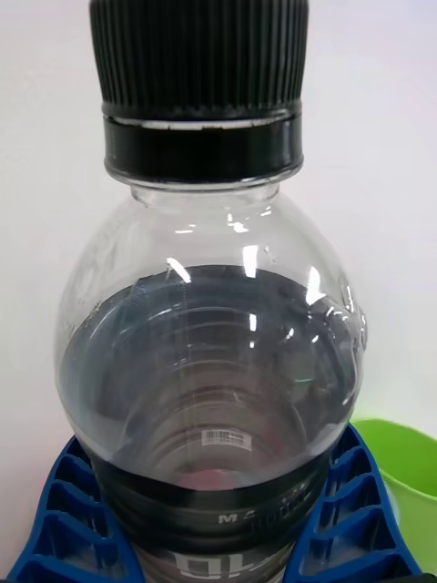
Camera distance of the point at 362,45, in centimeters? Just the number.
38.8
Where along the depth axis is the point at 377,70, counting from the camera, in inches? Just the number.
15.7
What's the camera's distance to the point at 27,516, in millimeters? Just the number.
357
